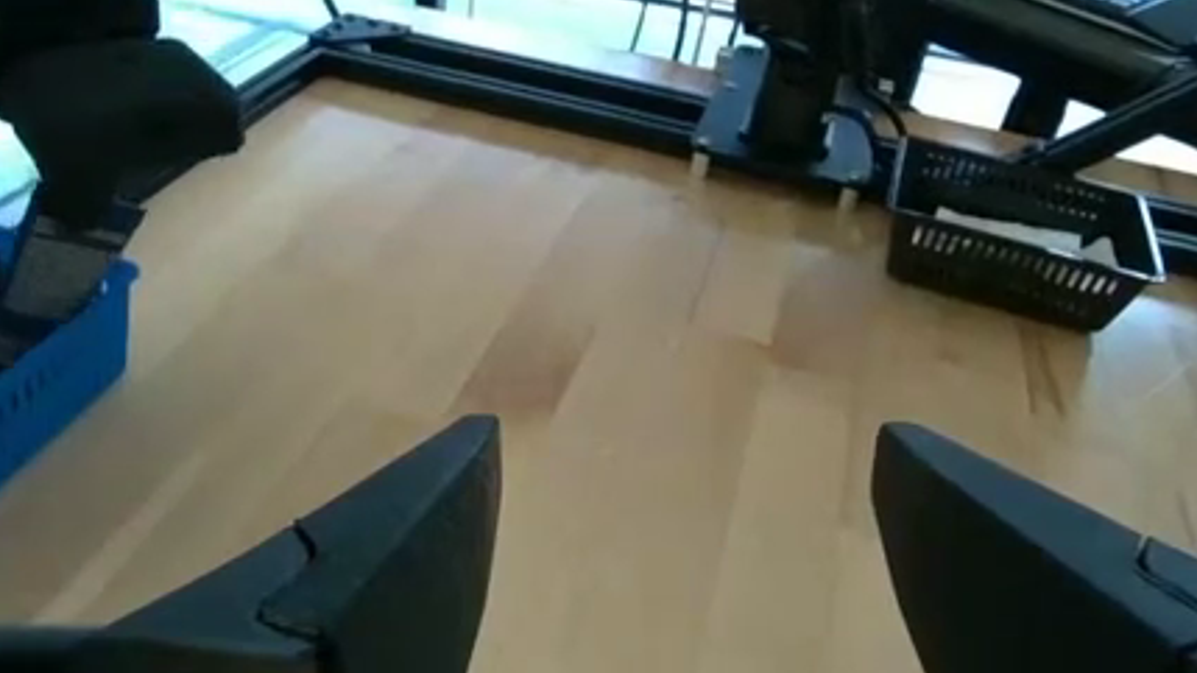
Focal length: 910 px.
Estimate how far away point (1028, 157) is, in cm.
59.3
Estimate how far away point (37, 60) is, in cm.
28.8
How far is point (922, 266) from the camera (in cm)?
55.0
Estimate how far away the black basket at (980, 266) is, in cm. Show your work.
Actual span ≈ 17.1 cm
Edge pixels: (891, 203), (1163, 277)
Span in pixels = √((1163 − 891)² + (277 − 203)²) = 282 px
Depth = focal length × actual span / span in pixels = 910 × 17.1 / 282 = 55.2 cm
